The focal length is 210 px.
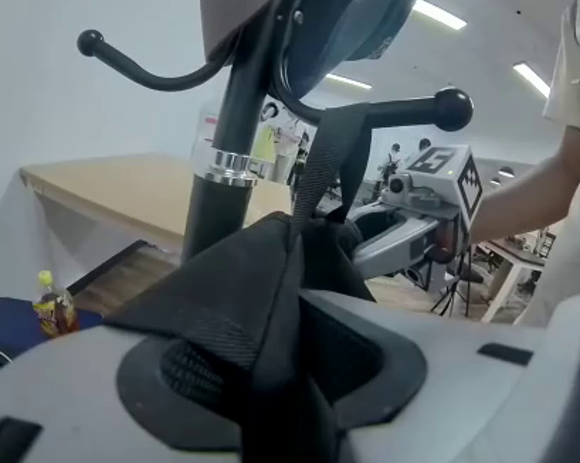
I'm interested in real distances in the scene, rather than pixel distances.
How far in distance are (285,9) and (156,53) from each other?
141.0cm

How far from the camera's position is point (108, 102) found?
2.306 feet

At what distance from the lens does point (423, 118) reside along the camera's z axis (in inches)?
4.53

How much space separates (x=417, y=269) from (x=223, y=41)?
0.296m

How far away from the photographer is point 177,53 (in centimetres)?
101.7

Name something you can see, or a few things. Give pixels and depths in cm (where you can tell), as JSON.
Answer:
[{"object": "black backpack", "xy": [231, 279]}, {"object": "coat rack", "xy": [231, 142], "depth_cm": 13.9}]

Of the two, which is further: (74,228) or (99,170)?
(74,228)

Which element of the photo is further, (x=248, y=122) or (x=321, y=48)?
(x=248, y=122)

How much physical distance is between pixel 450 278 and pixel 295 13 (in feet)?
1.098

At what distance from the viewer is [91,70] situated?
518 mm

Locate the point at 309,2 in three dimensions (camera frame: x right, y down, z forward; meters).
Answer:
(0.020, -0.154, 0.094)

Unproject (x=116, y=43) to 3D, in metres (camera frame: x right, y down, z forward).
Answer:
(-0.822, -0.861, 0.558)

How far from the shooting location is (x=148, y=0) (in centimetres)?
55.6

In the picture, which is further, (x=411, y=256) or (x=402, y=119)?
(x=411, y=256)

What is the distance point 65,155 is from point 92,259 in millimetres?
698

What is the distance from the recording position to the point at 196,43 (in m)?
1.147

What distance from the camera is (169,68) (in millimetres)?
1020

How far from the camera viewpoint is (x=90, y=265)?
1.002 m
